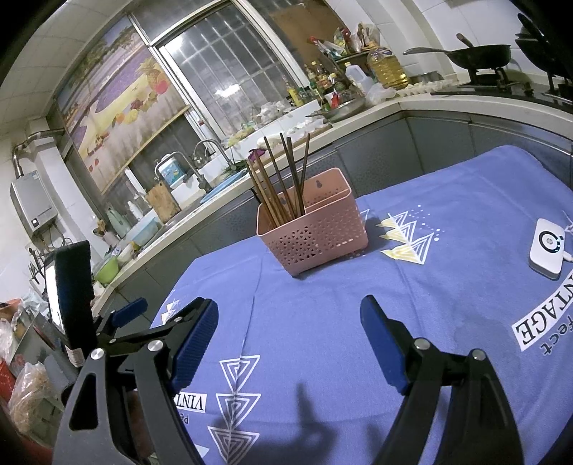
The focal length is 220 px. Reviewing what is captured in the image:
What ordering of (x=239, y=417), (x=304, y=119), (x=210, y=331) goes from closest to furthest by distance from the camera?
(x=210, y=331), (x=239, y=417), (x=304, y=119)

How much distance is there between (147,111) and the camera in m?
1.09

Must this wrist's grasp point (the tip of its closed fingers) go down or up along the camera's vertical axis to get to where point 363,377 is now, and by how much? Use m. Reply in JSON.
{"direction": "down", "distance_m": 0.112}

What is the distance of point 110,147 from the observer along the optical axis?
115.3cm

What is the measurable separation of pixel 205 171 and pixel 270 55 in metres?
0.99

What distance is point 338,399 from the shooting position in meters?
0.20

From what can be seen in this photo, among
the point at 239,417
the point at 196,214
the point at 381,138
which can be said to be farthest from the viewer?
the point at 196,214

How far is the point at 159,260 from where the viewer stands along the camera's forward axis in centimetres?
99.8

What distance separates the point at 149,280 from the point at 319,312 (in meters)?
1.12

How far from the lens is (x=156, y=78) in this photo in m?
0.98

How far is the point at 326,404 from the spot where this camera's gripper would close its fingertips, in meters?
0.17

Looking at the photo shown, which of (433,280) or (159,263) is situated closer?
(433,280)

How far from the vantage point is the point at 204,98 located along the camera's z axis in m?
1.23

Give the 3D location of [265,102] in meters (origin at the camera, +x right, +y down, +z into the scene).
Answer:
(-0.158, -1.002, 1.313)

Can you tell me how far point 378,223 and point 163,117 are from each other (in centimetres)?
152.2

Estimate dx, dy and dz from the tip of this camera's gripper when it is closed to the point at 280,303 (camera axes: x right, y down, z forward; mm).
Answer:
(-14, 62, 231)

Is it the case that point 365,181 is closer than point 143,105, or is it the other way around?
point 365,181

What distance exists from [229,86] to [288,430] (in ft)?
5.74

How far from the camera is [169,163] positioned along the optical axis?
1.25 meters

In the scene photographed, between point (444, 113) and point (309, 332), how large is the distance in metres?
0.77

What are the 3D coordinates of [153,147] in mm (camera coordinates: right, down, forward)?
(-987, -713, 1272)

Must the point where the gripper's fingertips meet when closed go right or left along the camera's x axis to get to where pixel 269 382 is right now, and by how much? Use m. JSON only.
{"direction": "left", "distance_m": 0.026}

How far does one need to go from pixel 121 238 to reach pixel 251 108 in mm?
1484

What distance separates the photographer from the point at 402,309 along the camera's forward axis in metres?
0.24

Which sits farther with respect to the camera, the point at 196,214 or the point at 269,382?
the point at 196,214

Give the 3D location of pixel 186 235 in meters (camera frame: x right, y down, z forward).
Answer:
(-0.470, -0.044, 0.944)

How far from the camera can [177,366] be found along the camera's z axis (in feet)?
0.22
